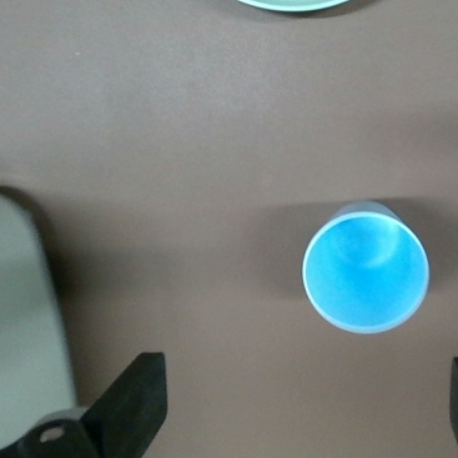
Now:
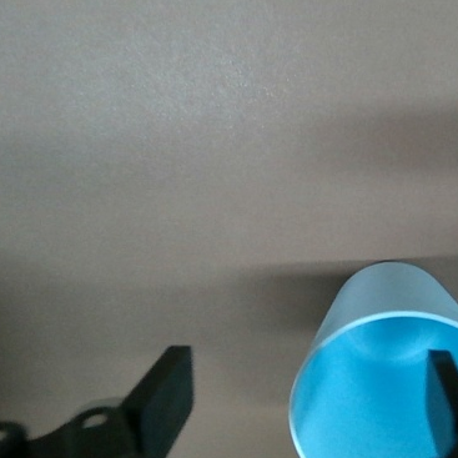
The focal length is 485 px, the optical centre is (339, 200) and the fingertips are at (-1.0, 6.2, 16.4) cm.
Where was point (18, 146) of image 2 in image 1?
[124, 131]
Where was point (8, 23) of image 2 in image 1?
[120, 53]
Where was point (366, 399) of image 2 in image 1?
[350, 285]
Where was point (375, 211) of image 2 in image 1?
[353, 170]
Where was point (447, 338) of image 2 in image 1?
[396, 247]
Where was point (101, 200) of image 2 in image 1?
[177, 164]
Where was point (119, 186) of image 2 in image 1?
[189, 155]
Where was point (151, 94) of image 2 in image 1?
[211, 96]
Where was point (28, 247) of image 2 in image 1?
[128, 195]
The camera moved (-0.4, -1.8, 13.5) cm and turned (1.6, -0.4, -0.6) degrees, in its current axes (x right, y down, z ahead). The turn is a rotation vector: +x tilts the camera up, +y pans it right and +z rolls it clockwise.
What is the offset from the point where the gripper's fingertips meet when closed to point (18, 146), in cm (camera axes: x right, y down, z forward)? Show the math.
In image 1: (124, 131)
Lens distortion: small
Without the rotation = (124, 131) rotated by (-1.6, 0.4, 0.6) degrees = (129, 143)
Parallax in x = 129 - 18 = 111 px
Pixels from centre = 129 - 339 = -210 px
Depth = (focal length · move right - pixels from centre · move ahead) / parallax = (485 · (-0.4) - (-210) · 13.5) / 111 = (-194 - (-2835)) / 111 = 2641 / 111 = 23.8 cm
Right of the camera ≈ -15.9 cm
Down from the camera ≈ -2.7 cm
Offset = (right, down, depth) - fingertips = (-15.9, -2.7, 23.8) - (-1.0, 6.2, 16.4) = (-14.9, -8.9, 7.4) cm
Between the fingers? no
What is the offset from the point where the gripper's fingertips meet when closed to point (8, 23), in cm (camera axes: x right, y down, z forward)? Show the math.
In image 1: (120, 53)
Lens distortion: small
Without the rotation = (120, 53) rotated by (-1.6, 0.4, 0.6) degrees = (127, 66)
Parallax in x = 127 - 8 = 119 px
Pixels from centre = 127 - 339 = -212 px
Depth = (focal length · move right - pixels from centre · move ahead) / parallax = (485 · (-0.4) - (-212) · 13.5) / 119 = (-194 - (-2862)) / 119 = 2668 / 119 = 22.4 cm
Right of the camera ≈ -15.5 cm
Down from the camera ≈ -8.3 cm
Offset = (right, down, depth) - fingertips = (-15.5, -8.3, 22.4) - (-1.0, 6.2, 16.4) = (-14.5, -14.5, 6.0) cm
Between the fingers? no
